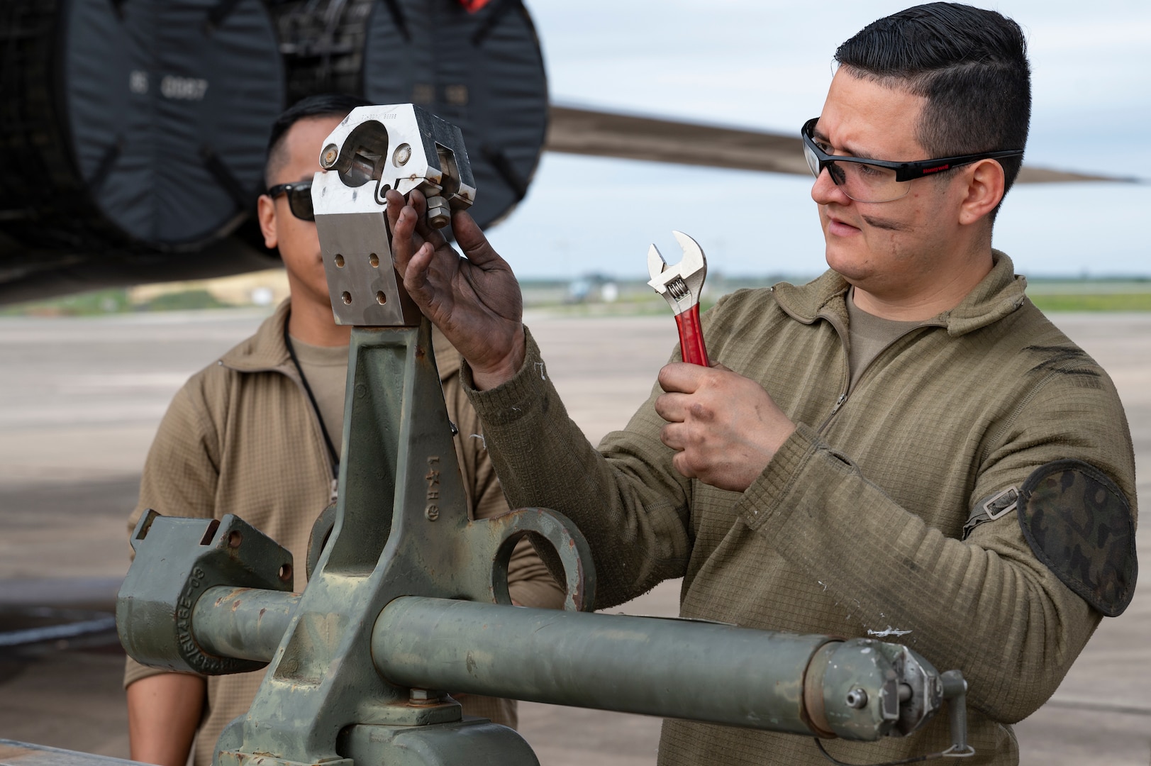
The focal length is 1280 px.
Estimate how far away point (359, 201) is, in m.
1.116
